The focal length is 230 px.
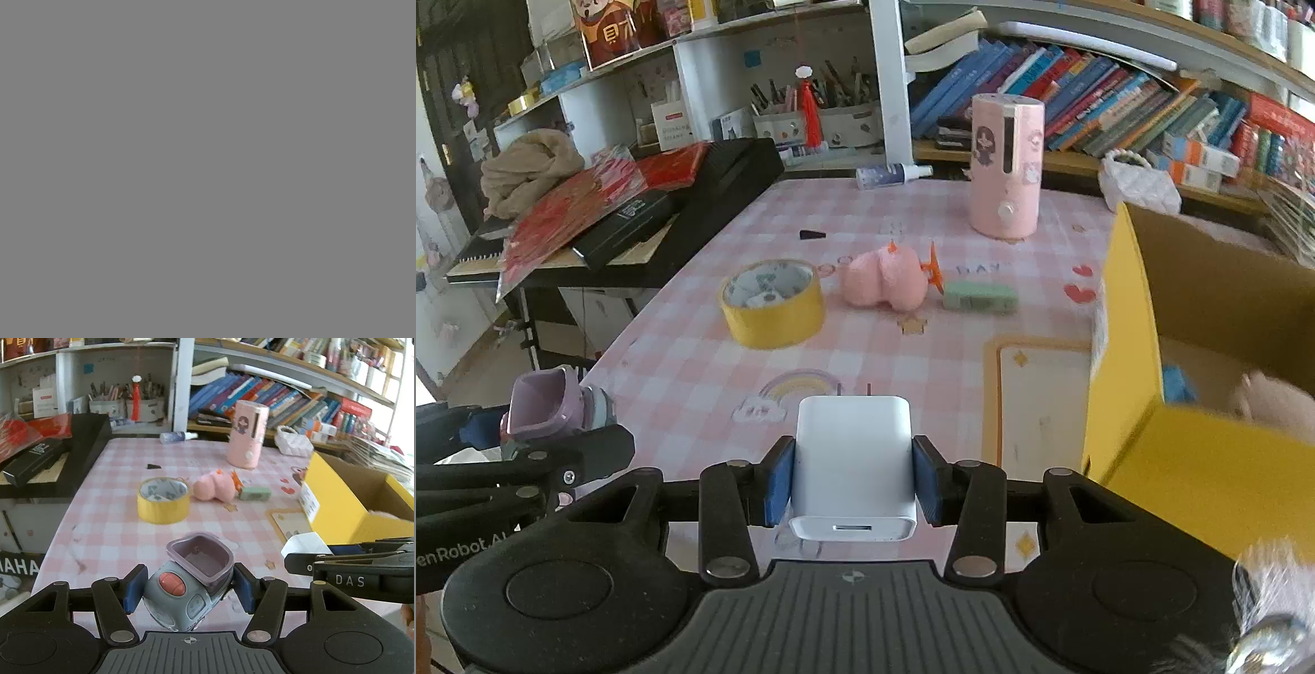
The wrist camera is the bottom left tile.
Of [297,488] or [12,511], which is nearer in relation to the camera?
[297,488]

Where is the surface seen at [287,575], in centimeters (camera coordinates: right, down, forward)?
(11.8, 9.9, 31.3)

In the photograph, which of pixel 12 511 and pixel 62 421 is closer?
pixel 62 421

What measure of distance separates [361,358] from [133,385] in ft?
2.737

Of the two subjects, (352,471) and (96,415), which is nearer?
(352,471)

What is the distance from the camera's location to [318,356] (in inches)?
24.44

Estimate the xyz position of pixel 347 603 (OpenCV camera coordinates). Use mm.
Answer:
(55, 37, 72)

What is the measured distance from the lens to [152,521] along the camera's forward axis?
36.4 centimetres

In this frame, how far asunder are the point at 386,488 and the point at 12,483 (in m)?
0.865

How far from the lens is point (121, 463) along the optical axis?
1.723 feet

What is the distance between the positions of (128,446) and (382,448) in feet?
3.049

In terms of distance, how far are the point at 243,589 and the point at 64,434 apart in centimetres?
62.5

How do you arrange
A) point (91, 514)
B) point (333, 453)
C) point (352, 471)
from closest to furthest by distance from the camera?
1. point (91, 514)
2. point (352, 471)
3. point (333, 453)

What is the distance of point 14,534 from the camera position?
0.874 m

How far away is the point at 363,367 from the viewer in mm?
627

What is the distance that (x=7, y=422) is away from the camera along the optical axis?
0.525 m

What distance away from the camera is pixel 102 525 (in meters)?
0.346

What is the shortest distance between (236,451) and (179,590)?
0.504 m

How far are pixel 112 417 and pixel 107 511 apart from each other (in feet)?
1.728

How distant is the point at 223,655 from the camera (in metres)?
0.052

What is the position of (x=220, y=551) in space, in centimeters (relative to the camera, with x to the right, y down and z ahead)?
(0.8, 2.6, 13.3)

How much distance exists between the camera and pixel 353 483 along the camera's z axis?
46.3cm

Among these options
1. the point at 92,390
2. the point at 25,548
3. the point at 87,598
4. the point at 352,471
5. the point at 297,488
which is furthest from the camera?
the point at 25,548
